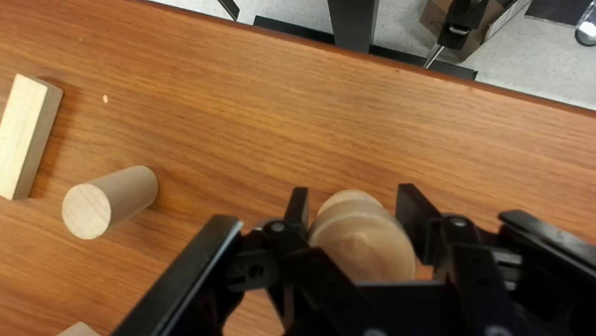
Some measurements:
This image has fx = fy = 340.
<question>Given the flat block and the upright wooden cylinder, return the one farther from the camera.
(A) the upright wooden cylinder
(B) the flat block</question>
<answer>(B)</answer>
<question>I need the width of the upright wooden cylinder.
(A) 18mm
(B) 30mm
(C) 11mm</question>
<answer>(B)</answer>
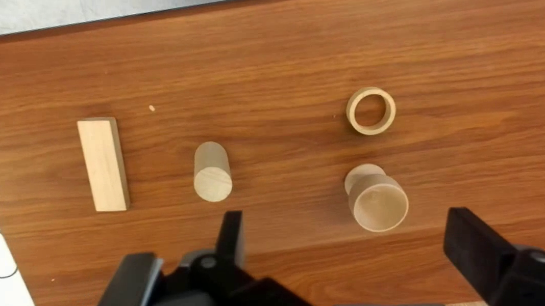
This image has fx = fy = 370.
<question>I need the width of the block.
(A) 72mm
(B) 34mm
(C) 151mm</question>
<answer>(B)</answer>
